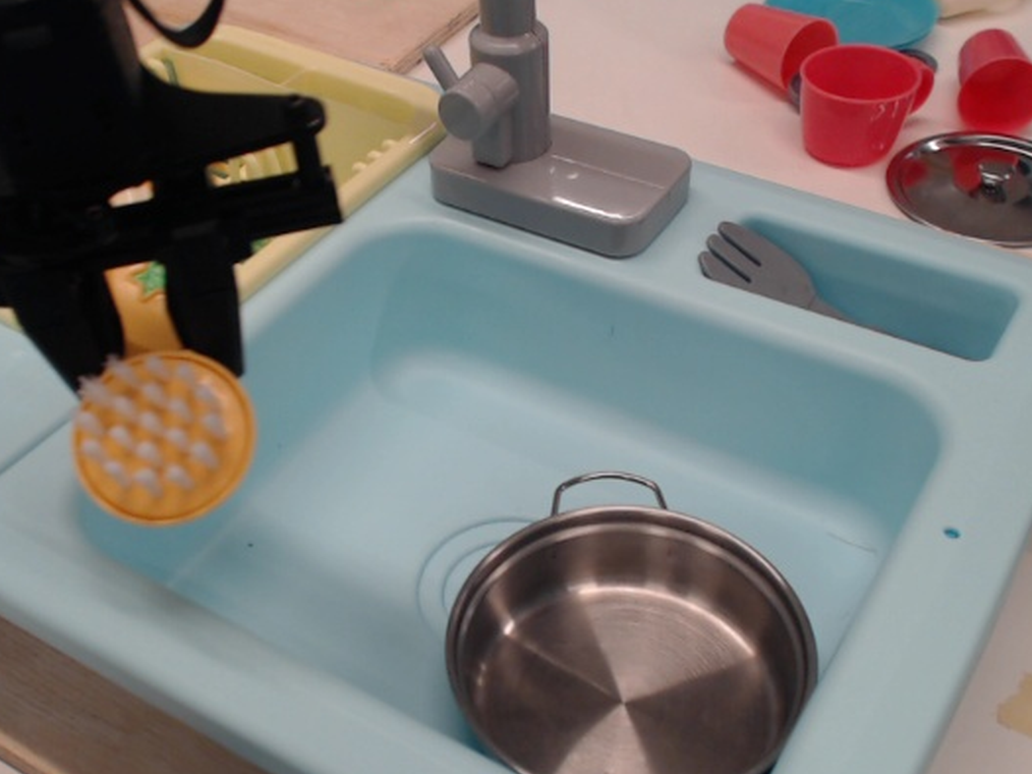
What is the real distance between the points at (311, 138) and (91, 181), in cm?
4.7
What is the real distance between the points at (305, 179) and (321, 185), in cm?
0.4
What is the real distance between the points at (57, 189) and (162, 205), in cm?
2.8
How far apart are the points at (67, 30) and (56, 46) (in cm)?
0.4
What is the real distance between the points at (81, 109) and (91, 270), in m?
0.046
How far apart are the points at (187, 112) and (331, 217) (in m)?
0.038
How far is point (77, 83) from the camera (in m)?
0.231
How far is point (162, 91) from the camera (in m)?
0.268
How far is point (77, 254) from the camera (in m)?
0.267
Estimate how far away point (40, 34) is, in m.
0.222
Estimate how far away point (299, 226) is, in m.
0.276
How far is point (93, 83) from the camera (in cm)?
23.1
